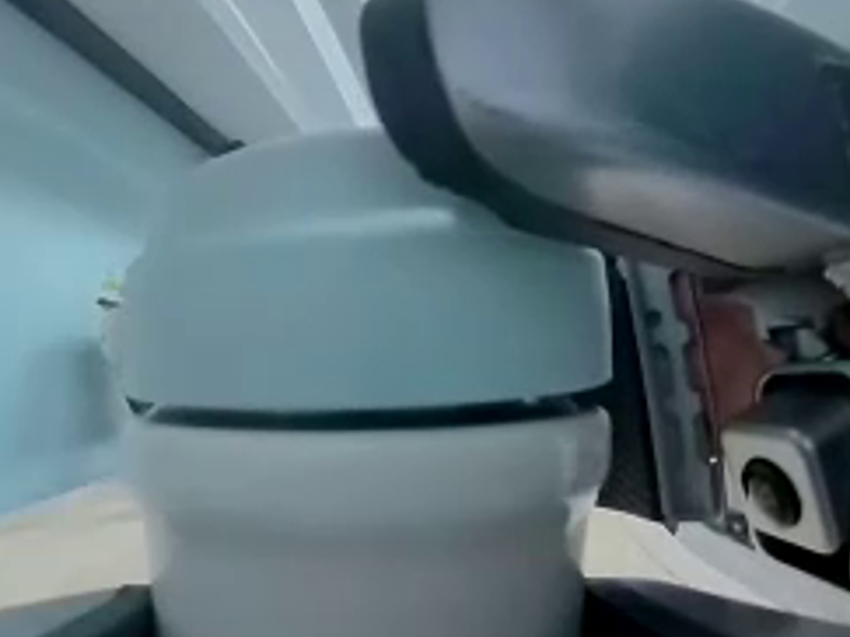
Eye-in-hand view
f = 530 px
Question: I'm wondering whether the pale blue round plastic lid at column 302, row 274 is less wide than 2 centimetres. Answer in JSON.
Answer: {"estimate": false}

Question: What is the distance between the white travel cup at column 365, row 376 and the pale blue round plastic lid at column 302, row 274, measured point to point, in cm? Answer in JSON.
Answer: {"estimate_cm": 1.3}

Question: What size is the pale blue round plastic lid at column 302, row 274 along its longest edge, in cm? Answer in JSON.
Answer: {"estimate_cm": 6.1}

